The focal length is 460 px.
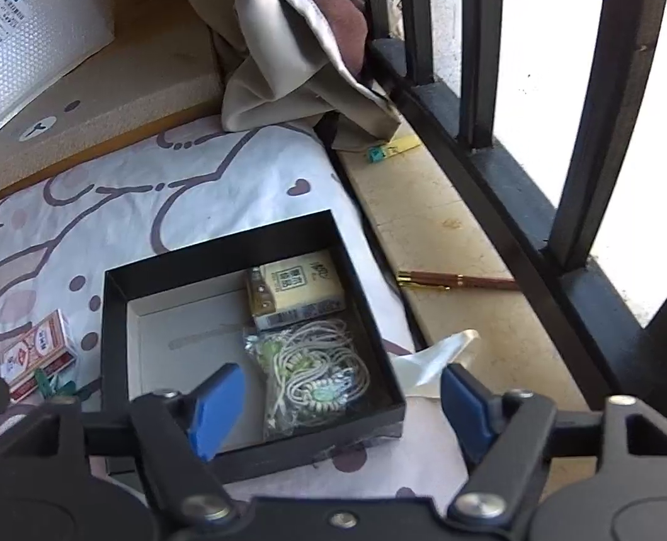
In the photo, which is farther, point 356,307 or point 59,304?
point 59,304

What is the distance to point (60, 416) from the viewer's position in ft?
0.259

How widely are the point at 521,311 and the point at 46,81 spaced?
78.1cm

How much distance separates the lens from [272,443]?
0.266 m

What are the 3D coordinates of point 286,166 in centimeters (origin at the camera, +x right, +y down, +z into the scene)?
(-5.3, -11.6, 51.4)

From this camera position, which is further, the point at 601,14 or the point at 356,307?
the point at 356,307

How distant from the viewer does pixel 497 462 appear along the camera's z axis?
6.6 centimetres

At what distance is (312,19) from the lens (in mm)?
442

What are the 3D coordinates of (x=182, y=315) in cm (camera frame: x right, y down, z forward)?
(-13.4, 4.1, 40.3)

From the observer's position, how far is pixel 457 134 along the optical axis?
1.359 ft

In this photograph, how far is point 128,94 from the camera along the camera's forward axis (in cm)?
55.4

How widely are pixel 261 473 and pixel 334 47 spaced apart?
42.2cm

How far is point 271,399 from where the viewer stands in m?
0.315

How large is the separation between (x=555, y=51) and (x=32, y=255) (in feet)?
1.897

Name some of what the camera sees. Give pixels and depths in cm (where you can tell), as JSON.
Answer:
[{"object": "brown pen", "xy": [456, 281], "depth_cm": 44.8}, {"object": "red card box", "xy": [36, 350], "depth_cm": 37.4}, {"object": "tan packet", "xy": [296, 295], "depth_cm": 37.2}, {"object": "black open box", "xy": [114, 310], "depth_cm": 35.3}, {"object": "stone window ledge", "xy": [436, 234]}]

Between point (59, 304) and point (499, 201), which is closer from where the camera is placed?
point (499, 201)

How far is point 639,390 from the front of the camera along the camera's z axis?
0.814 feet

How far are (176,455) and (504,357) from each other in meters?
0.381
